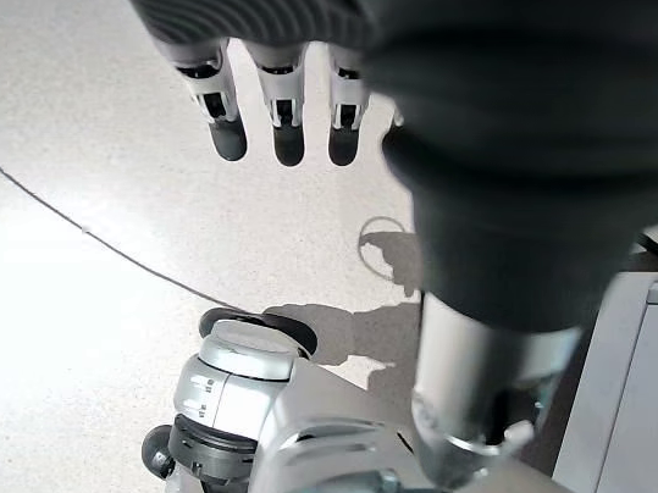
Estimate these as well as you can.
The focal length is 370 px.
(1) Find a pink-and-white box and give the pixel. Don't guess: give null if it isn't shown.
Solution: null
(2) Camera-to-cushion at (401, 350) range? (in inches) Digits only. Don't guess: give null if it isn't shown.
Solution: null
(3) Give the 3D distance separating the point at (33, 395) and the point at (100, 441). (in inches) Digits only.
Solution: 4.7
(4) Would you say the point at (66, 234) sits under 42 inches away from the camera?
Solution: Yep
